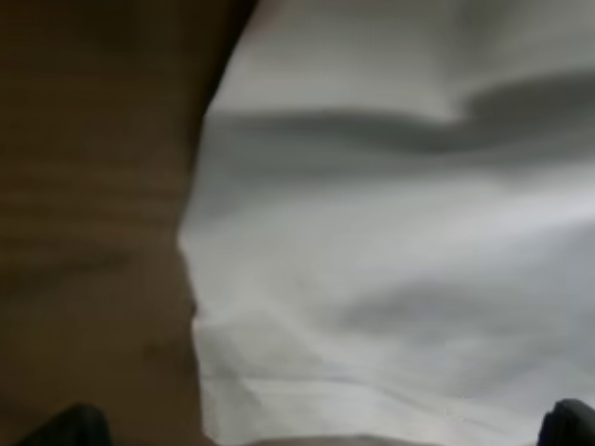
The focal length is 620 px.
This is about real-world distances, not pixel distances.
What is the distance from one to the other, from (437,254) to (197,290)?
64 mm

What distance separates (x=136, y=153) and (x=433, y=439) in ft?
0.38

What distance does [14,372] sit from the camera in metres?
0.18

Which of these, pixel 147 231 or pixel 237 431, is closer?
pixel 147 231

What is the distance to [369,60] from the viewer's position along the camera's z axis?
13.9cm

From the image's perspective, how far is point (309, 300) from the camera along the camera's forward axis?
165mm

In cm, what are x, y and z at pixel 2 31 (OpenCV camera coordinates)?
(-6.7, -4.4, 14.3)

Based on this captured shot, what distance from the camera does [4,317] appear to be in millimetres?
175

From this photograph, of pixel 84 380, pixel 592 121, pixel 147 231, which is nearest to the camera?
pixel 592 121

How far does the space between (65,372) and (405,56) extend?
0.13m

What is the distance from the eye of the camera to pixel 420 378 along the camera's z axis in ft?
0.57

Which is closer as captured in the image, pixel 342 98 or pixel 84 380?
pixel 342 98

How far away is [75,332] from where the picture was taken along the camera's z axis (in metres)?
0.17

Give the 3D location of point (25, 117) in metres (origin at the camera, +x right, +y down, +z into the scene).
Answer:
(-0.065, -0.025, 0.151)

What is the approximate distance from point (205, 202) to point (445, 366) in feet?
0.26

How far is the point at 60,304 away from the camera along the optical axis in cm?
17.2

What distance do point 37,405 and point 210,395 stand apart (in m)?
0.05

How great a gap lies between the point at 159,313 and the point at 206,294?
0.01m

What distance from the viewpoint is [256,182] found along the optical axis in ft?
0.50

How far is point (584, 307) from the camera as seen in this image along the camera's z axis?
0.524ft

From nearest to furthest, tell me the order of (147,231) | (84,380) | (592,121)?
(592,121)
(147,231)
(84,380)

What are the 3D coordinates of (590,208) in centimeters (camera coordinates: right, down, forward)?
(7.2, -0.3, 14.9)

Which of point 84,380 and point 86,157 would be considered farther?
point 84,380
